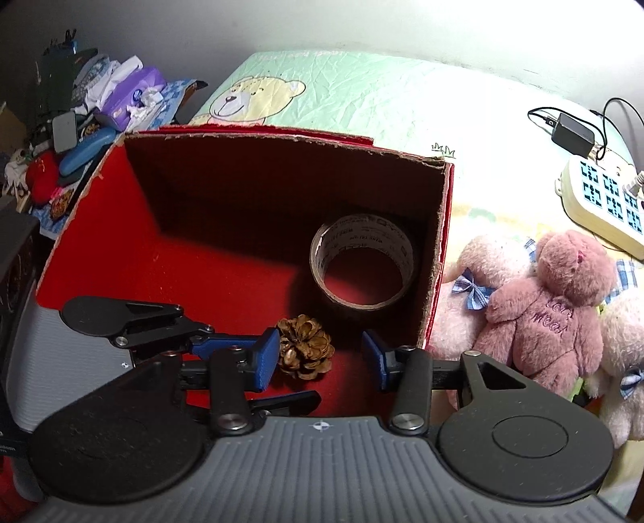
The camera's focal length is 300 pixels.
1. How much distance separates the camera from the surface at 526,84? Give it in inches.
Somewhere near 14.9 inches.
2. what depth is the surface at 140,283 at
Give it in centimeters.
30.1 centimeters, roughly.
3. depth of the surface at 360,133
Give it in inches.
Somewhere near 14.0 inches.
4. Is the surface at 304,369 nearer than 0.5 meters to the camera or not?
yes
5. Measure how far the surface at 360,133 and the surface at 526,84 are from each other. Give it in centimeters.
35.9 centimeters
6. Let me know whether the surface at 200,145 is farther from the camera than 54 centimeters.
no
